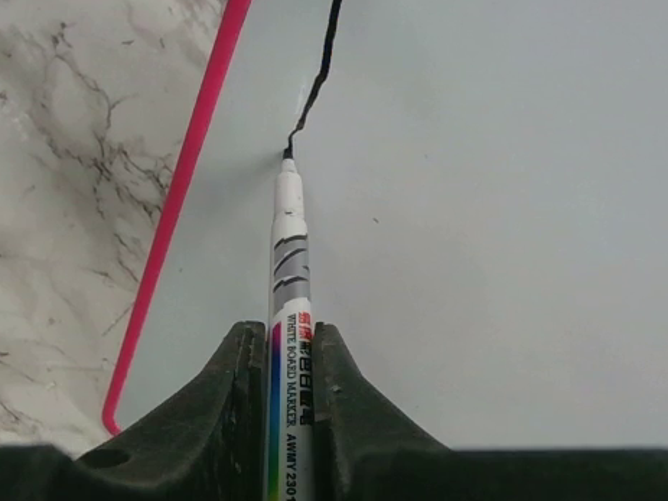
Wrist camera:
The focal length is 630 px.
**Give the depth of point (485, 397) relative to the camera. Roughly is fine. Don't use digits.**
twenty-nine centimetres

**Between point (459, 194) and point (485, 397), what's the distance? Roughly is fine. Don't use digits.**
twelve centimetres

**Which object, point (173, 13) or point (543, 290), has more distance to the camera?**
point (173, 13)

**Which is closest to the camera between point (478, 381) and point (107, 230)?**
point (478, 381)

